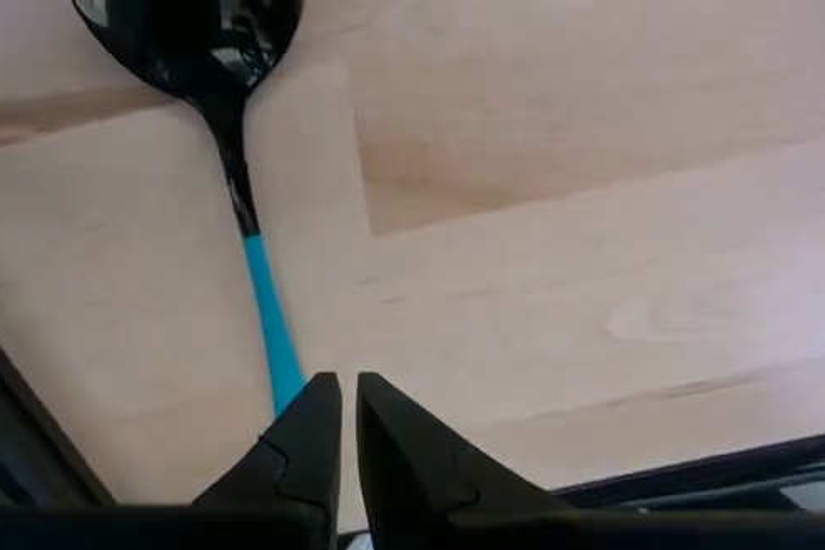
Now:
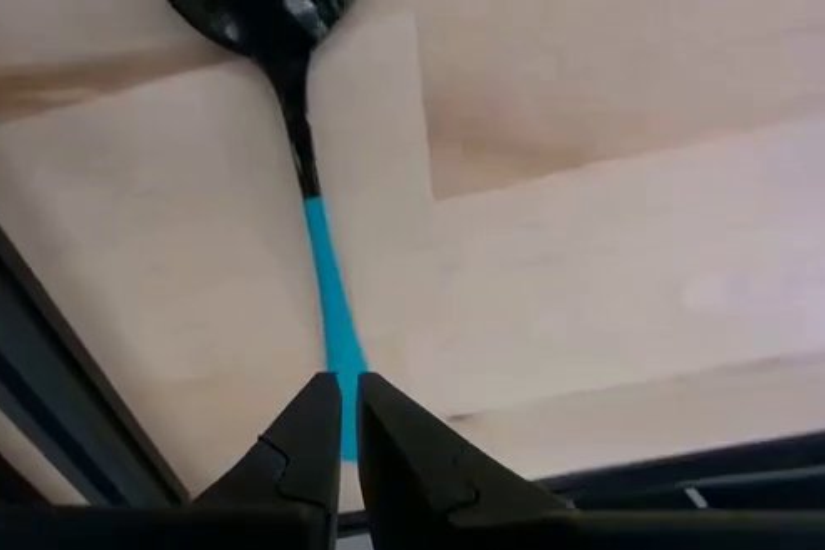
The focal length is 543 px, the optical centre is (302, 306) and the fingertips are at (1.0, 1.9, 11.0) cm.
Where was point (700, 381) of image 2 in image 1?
[626, 408]
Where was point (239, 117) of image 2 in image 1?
[179, 159]
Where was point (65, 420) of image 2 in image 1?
[7, 460]
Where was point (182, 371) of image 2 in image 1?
[129, 405]
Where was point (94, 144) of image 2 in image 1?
[35, 183]
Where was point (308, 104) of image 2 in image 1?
[245, 146]
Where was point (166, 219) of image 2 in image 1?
[108, 256]
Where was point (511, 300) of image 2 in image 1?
[448, 330]
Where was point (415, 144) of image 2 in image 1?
[351, 184]
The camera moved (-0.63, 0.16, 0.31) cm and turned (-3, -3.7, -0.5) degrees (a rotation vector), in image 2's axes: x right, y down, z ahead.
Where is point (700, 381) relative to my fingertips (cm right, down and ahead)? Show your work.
Same point in image 1: (626, 408)
Lens distortion: small, but the point shifts too little to triangulate reliably
Estimated depth: about 21.1 cm
Right of the camera: about 15.7 cm
Down from the camera: about 3.0 cm
From the fingertips = (right, down, depth) - fingertips = (15.7, 3.0, 21.1) - (1.0, 1.9, 11.0) = (14.7, 1.1, 10.1) cm
Between the fingers? no
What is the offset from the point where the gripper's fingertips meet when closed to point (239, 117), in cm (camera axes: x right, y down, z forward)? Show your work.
Same point in image 1: (179, 159)
Lens distortion: small
Without the rotation = (179, 159) rotated by (3, 3.7, 0.5) degrees = (215, 129)
Parallax in x = 215 - 239 = -24 px
Pixels from centre = 215 - 302 = -87 px
Depth = (focal length * move right - pixels from centre * move ahead) / parallax = (543 * (-0.63) - (-87) * 0.31) / (-24) = (-342.09 - (-26.97)) / (-24) = -315.12 / (-24) = 13.1 cm
Right of the camera = (x - centre x) * depth / focal length = (239 - 302) * 13.1 / 543 = -1.5 cm
Down from the camera = (y - centre y) * depth / focal length = (117 - 306) * 13.1 / 543 = -4.6 cm
From the fingertips = (right, down, depth) - fingertips = (-1.5, -4.6, 13.1) - (1.0, 1.9, 11.0) = (-2.5, -6.5, 2.1) cm
Between the fingers? no
